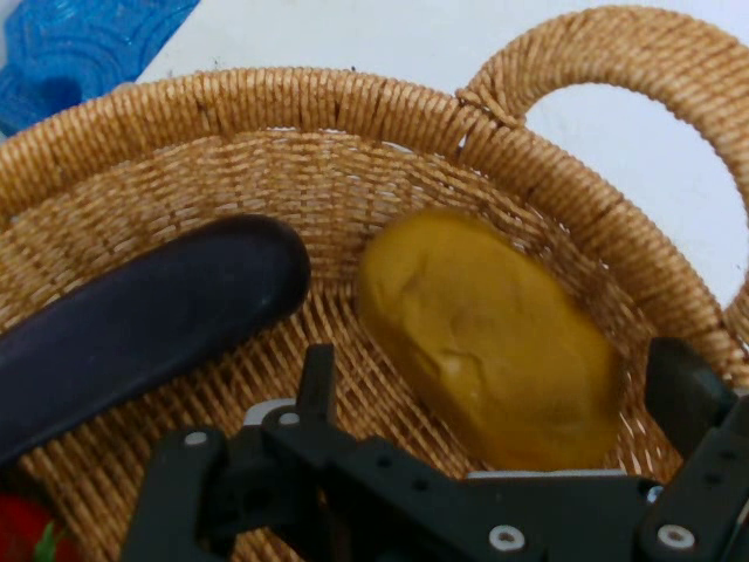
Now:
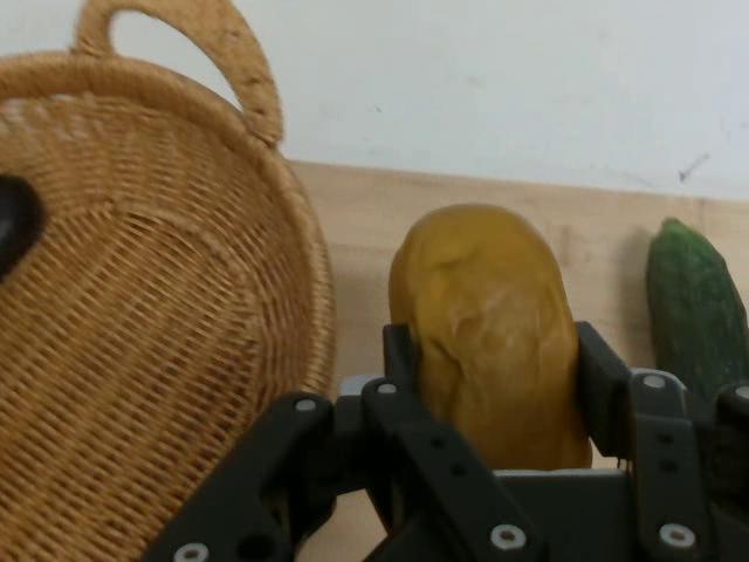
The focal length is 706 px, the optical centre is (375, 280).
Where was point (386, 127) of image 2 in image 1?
out of view
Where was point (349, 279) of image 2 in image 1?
hidden
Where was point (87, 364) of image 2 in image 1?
hidden
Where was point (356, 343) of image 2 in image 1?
out of view
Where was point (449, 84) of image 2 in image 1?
out of view
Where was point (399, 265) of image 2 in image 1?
moved
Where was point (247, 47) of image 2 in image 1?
out of view
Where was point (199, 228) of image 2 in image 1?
hidden
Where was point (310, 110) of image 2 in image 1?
hidden
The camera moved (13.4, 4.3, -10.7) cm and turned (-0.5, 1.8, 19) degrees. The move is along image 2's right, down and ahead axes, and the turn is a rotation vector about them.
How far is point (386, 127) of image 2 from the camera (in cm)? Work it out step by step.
Match in image 1: out of view, so can't triangulate
Estimated depth ~ 38.8 cm
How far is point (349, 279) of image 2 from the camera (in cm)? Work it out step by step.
Match in image 1: hidden, so can't triangulate
Estimated depth ~ 34.9 cm
